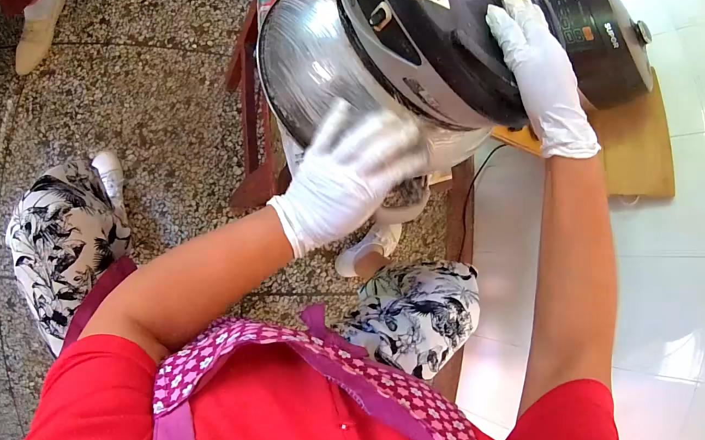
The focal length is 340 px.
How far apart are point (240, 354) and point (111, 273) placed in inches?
8.80

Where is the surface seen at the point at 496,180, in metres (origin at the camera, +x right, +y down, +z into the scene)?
(0.547, -0.149, 1.188)

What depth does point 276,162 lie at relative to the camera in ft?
1.194

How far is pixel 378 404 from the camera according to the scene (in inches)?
8.06

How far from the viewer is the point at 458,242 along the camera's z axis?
1150 mm

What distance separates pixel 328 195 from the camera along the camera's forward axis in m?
0.307

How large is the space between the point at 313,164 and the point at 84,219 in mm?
259

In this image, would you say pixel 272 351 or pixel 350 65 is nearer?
pixel 272 351

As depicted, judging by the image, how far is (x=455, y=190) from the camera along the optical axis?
3.816ft

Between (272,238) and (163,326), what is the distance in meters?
0.126

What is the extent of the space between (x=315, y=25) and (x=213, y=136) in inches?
22.67

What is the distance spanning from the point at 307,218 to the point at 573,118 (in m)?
0.249

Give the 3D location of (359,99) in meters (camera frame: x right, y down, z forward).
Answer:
(0.007, -0.104, 0.279)

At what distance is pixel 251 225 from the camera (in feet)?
0.955

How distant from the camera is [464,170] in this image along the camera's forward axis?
120.3 cm

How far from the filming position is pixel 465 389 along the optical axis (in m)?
1.136

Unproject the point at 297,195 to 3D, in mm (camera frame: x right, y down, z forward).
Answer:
(-53, -23, 321)

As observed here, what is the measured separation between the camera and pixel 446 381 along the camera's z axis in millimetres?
1110

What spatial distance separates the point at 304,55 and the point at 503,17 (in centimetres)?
18.3
